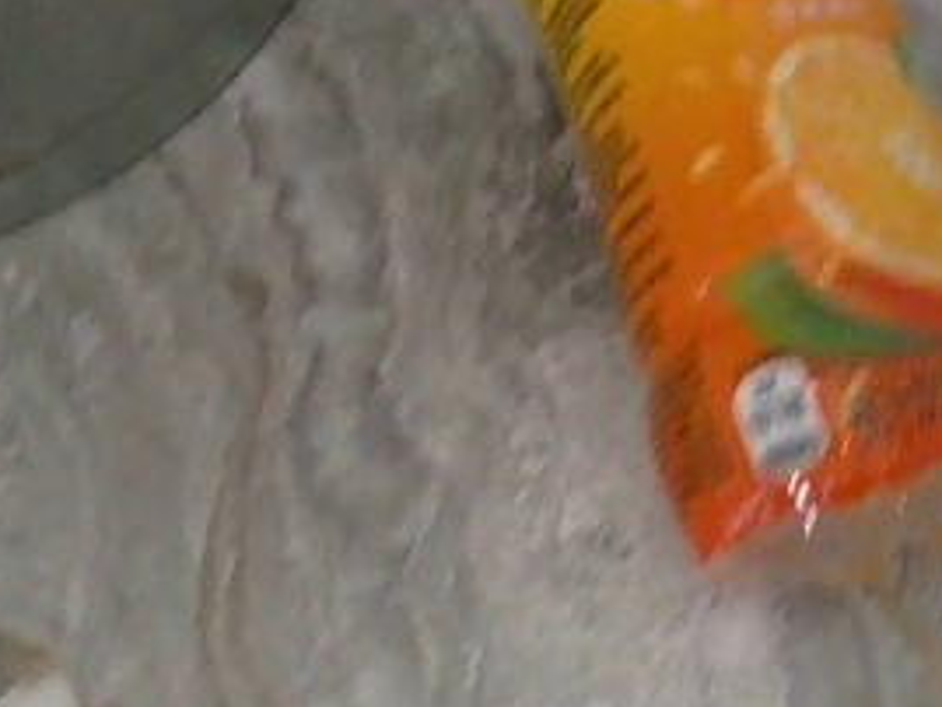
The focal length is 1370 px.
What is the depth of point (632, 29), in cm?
20.6
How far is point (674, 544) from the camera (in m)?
0.24
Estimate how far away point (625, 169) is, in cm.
20.9
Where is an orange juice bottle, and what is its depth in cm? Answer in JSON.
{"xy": [849, 341], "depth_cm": 18.3}
